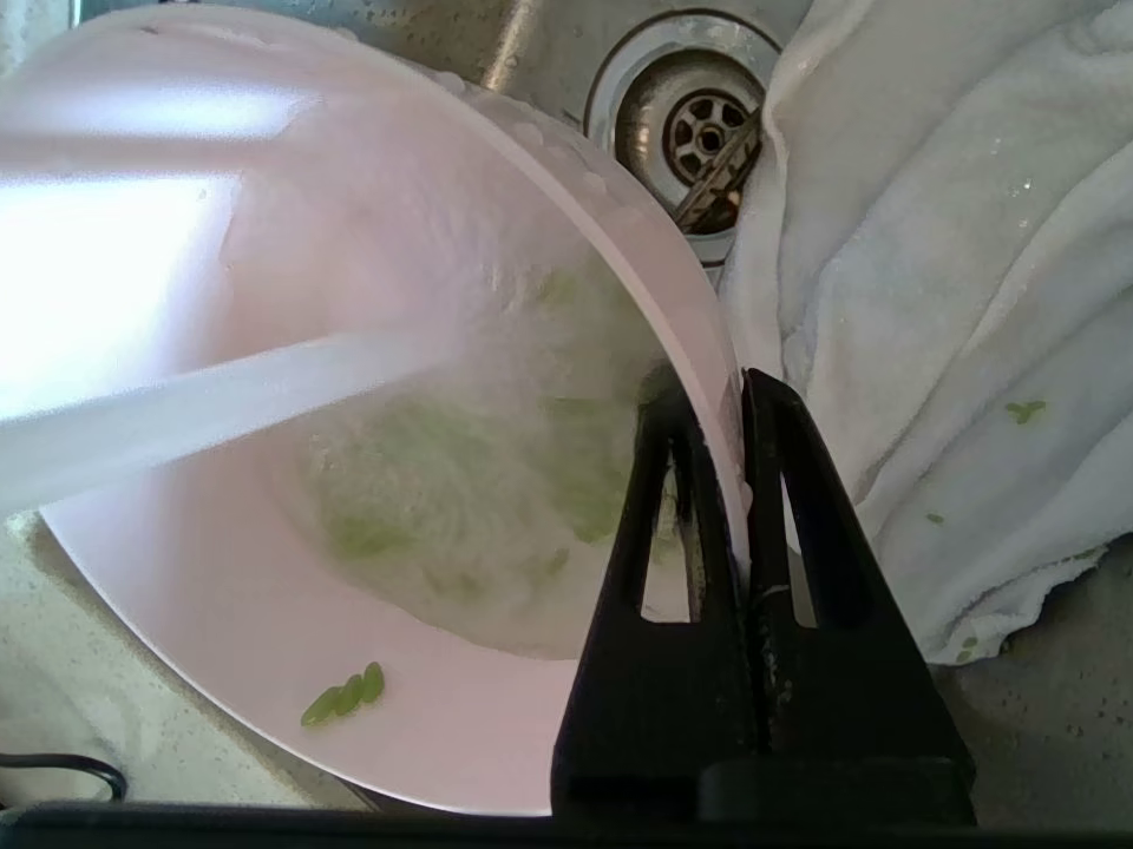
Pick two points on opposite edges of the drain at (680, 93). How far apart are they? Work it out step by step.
Real size ≈ 7.2 cm
Edge pixels: (620, 44), (733, 137)
Size in pixels = √((733 - 620)² + (137 - 44)²) = 146 px
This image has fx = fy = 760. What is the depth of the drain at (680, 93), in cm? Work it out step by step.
Depth = focal length × real size / size in pixels = 760 × 7.2 / 146 = 37.5 cm
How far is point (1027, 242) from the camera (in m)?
0.295
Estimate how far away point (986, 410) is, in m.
0.331
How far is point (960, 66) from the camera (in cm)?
29.1
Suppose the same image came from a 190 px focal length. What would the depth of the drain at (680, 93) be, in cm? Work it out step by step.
Depth = focal length × real size / size in pixels = 190 × 7.2 / 146 = 9.4 cm
